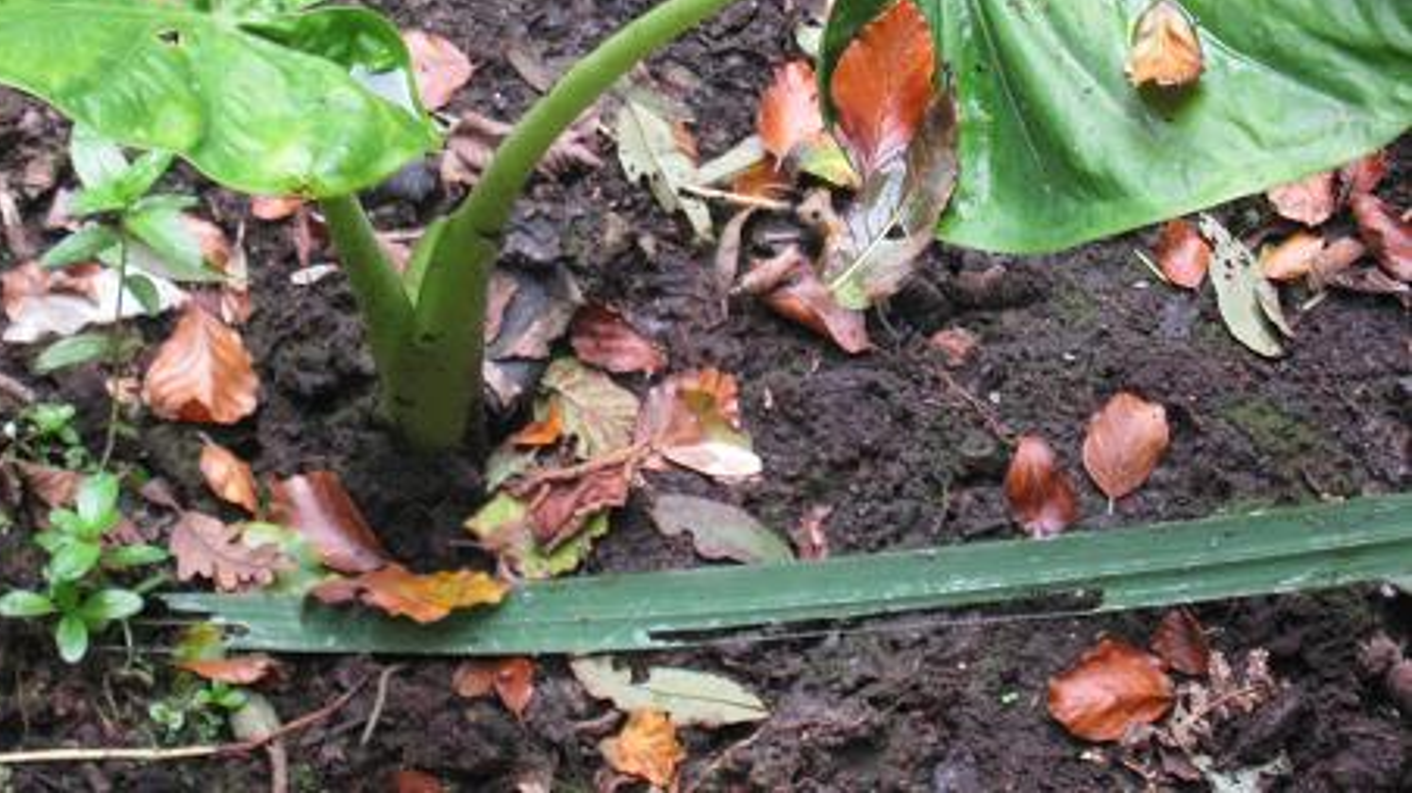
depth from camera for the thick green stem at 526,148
~0.934 m
